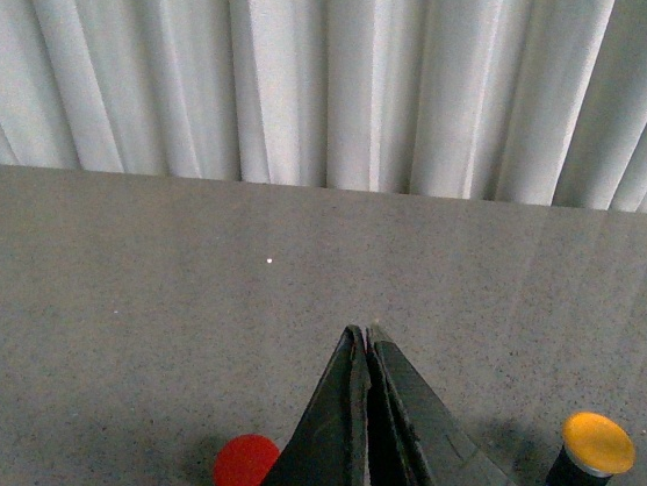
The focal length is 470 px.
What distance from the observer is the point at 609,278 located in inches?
21.07

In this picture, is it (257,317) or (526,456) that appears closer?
(526,456)

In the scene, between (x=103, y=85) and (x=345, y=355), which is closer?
(x=345, y=355)

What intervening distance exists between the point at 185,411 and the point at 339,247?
283mm

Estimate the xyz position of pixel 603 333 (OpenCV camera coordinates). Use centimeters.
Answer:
(27.5, 8.9, 45.4)

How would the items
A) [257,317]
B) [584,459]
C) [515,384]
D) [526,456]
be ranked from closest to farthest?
[584,459]
[526,456]
[515,384]
[257,317]

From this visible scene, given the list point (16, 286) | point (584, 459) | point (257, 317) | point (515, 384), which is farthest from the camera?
point (16, 286)

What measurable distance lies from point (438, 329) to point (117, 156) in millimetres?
562

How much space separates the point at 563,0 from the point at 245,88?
400mm

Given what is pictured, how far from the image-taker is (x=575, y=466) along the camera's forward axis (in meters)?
0.262

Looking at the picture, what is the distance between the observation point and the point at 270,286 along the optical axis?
20.10 inches

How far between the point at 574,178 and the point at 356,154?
31.7cm

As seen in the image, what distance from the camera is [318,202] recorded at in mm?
694

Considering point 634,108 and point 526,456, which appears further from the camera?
point 634,108

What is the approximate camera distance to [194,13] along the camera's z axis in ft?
1.963

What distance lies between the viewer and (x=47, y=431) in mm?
348

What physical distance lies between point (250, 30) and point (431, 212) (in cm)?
34.6

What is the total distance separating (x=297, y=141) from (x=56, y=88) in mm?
373

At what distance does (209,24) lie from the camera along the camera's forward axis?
608 mm

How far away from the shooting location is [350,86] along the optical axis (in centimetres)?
61.5

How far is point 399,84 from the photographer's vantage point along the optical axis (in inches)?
25.06

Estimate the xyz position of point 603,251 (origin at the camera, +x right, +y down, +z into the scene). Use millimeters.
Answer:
(355, 11, 587)

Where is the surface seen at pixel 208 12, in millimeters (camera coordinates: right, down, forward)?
(-150, -300, 599)
